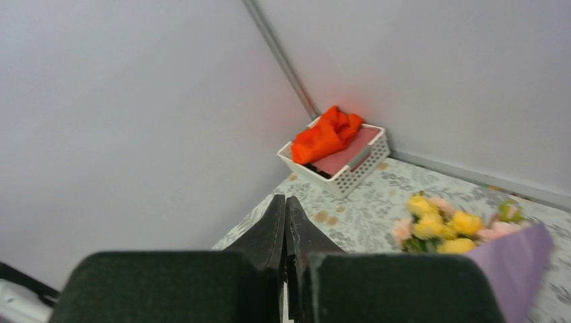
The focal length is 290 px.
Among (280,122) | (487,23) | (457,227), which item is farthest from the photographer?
(280,122)

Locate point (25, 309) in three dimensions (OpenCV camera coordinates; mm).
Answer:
(-279, 154, 307)

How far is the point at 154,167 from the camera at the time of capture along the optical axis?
795 millimetres

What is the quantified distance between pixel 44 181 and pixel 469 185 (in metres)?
0.95

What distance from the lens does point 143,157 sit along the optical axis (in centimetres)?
77.4

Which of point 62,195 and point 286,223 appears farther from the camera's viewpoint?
point 62,195

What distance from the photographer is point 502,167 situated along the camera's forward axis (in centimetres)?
55.0

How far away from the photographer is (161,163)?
0.80 meters

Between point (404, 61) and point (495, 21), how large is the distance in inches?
6.95

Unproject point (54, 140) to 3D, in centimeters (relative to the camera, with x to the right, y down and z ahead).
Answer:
(-54.4, -5.6, 66.9)

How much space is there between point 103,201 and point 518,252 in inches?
34.48

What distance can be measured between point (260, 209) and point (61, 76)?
605mm

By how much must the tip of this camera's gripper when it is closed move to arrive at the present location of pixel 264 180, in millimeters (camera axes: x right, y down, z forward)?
(-79, 32, 827)

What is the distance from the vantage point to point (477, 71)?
454 mm

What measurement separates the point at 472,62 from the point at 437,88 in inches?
3.55

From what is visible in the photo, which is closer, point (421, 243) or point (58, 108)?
point (421, 243)

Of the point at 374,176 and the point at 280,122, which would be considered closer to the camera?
the point at 374,176

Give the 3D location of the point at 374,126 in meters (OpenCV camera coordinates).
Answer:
(0.227, -0.101, 0.771)

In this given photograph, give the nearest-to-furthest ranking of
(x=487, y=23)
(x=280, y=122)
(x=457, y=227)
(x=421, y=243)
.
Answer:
(x=487, y=23), (x=457, y=227), (x=421, y=243), (x=280, y=122)

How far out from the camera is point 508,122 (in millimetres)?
476

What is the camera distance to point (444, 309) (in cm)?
3.0

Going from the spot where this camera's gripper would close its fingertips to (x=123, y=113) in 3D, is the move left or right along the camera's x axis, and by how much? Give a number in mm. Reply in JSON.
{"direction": "left", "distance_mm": 412}

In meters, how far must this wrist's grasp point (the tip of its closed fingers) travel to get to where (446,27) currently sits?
0.45

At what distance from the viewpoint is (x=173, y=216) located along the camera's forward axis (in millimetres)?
857

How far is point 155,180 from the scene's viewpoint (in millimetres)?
805

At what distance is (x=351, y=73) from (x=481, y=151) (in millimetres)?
331

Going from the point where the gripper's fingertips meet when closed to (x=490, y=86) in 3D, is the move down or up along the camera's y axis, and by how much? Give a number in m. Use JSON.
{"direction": "up", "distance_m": 0.142}
